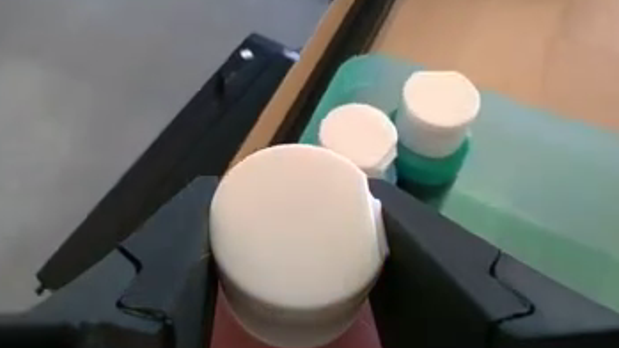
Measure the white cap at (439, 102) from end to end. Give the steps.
True size ≈ 3.3 cm
Edge pixels: (422, 155), (450, 71)
Size in pixels = √((450 − 422)² + (155 − 71)²) = 89 px
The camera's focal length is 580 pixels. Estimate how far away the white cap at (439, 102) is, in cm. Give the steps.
Depth = focal length × true size ÷ size in pixels = 580 × 3.3 ÷ 89 = 21.5 cm
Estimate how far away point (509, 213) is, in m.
0.284
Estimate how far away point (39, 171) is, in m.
1.308
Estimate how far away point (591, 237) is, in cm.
27.3
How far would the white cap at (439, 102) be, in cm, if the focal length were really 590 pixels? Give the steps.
Depth = focal length × true size ÷ size in pixels = 590 × 3.3 ÷ 89 = 21.9 cm
